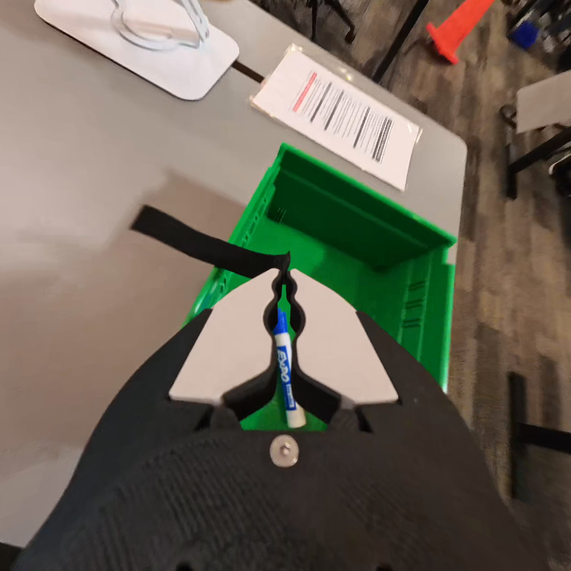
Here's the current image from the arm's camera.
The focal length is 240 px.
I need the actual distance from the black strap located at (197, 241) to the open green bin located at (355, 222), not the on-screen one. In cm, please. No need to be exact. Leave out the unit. 19
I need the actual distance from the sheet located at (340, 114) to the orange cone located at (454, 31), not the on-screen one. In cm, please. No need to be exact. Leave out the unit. 262
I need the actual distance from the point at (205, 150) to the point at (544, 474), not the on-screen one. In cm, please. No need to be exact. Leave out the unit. 195
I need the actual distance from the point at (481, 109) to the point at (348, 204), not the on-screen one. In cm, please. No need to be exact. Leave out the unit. 275
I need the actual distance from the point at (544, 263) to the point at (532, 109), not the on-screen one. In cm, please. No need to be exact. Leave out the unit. 111
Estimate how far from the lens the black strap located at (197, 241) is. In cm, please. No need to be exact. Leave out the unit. 16
